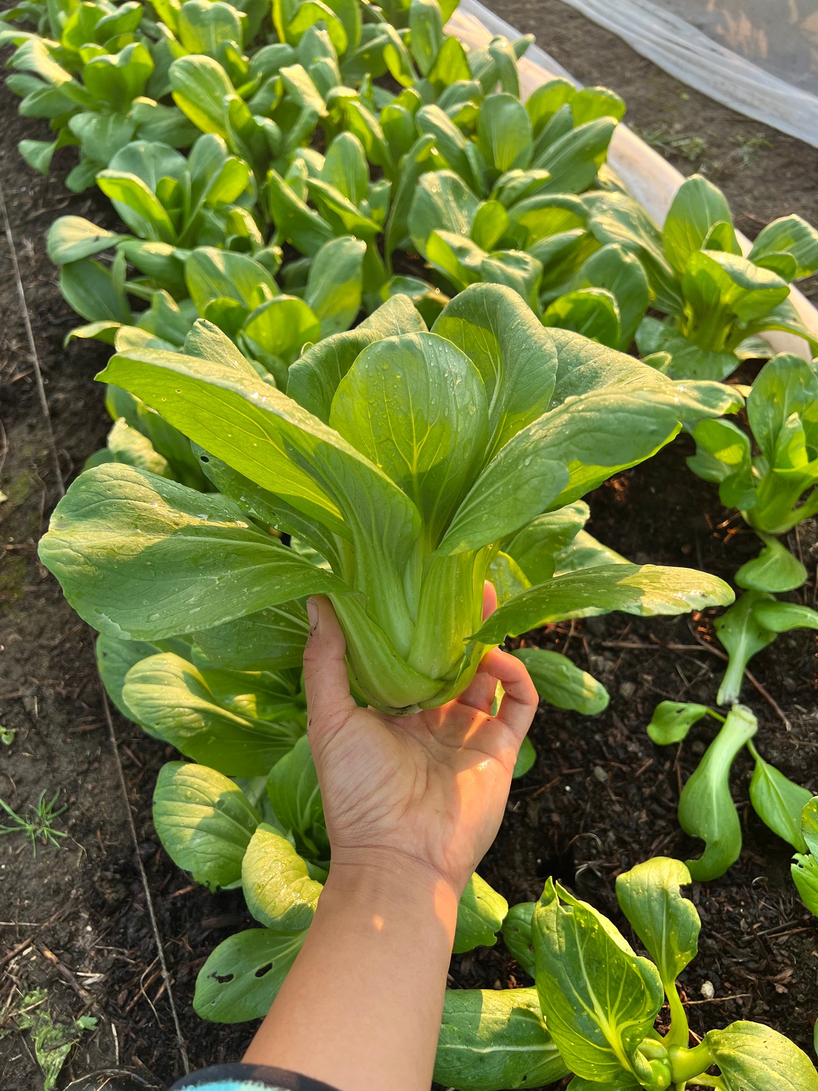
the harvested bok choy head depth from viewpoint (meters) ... 0.389
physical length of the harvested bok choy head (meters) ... 0.280
